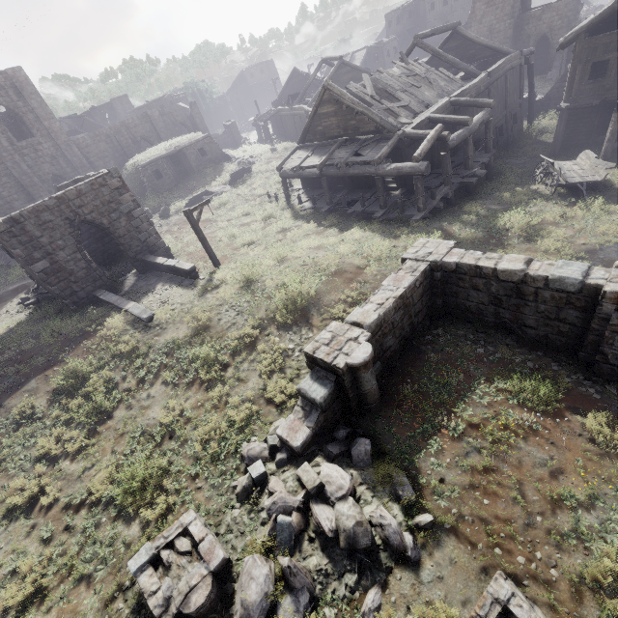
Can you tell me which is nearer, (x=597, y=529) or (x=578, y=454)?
(x=597, y=529)

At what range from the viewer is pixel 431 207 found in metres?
15.9

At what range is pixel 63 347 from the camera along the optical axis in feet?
41.1

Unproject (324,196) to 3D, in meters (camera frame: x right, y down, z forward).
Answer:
(1.14, -8.05, 22.11)

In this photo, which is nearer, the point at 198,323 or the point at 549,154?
the point at 198,323

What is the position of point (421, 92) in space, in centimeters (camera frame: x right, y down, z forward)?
(691, -1332, 1898)

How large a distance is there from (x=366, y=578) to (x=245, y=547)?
91.1 inches

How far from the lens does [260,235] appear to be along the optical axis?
786 inches

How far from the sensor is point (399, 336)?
9.32m

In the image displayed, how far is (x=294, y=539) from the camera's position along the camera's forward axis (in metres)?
5.96

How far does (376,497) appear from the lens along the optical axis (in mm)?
6406

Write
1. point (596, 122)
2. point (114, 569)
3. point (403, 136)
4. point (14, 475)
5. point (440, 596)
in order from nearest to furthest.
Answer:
point (440, 596) → point (114, 569) → point (14, 475) → point (403, 136) → point (596, 122)

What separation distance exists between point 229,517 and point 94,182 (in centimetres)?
1660

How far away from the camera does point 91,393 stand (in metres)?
10.2

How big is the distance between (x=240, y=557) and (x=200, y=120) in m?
45.5

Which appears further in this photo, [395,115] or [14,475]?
[395,115]

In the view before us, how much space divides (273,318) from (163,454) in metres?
5.72

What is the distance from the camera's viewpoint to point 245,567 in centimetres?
581

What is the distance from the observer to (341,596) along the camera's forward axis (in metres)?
5.39

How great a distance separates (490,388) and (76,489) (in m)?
11.2

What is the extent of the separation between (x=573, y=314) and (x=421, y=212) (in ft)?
31.6

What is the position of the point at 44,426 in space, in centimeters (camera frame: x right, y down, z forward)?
(-859, 381, 1005)

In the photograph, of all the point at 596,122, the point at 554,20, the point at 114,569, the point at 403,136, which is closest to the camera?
the point at 114,569
